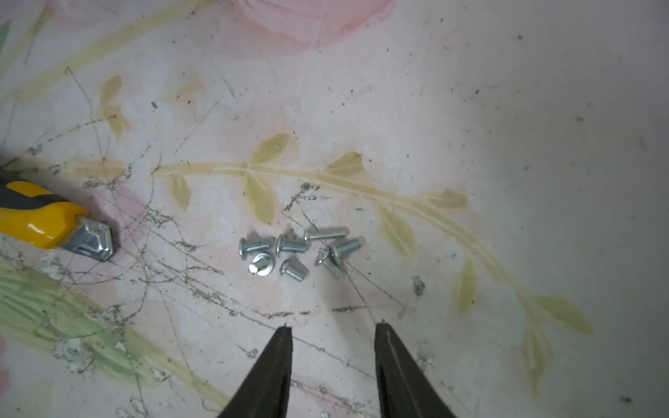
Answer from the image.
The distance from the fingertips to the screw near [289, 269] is 0.047 m.
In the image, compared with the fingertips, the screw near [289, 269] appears higher.
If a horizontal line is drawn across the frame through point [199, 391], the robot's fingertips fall above it.
